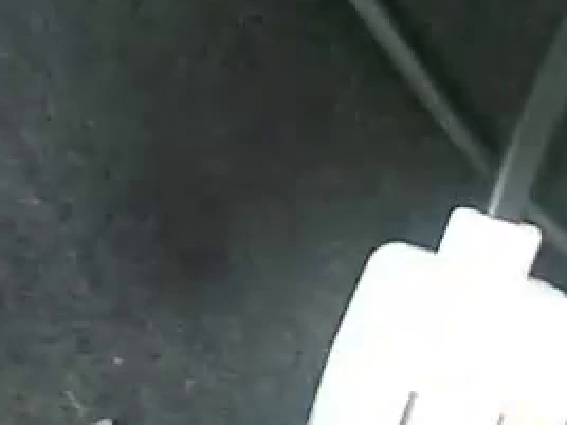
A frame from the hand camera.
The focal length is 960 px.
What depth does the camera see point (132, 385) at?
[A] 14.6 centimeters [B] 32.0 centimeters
A

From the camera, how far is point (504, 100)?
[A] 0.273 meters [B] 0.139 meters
B

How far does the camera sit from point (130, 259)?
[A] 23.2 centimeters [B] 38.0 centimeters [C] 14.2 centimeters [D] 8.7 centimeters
C

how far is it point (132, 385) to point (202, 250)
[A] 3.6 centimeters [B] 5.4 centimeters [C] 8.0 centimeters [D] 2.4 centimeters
D

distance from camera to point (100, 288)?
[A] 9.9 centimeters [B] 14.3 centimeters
B

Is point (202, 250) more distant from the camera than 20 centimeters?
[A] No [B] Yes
A

